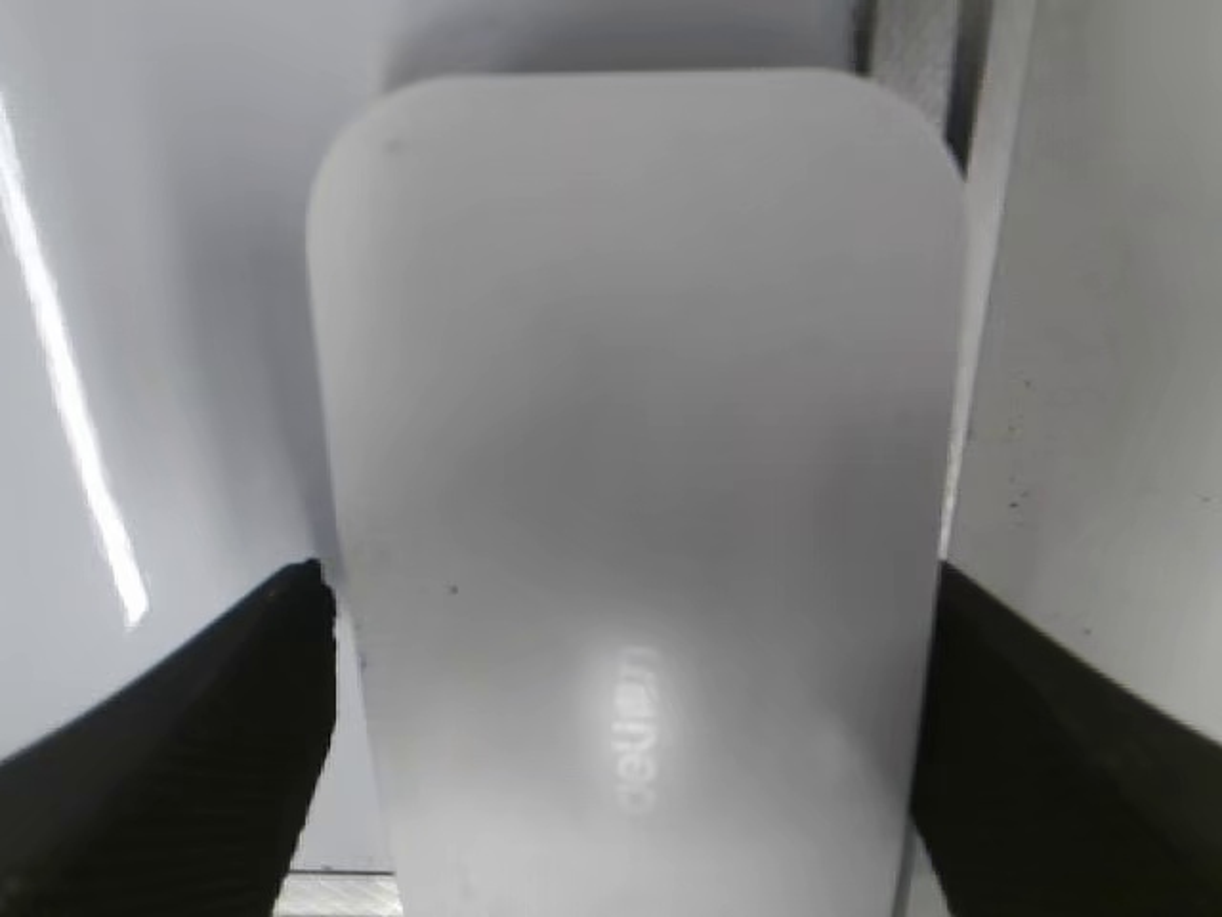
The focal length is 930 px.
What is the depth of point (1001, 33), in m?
0.105
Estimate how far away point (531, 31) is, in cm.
10.4
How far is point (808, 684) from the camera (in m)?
0.103
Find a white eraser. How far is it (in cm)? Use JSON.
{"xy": [632, 478], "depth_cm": 9.5}
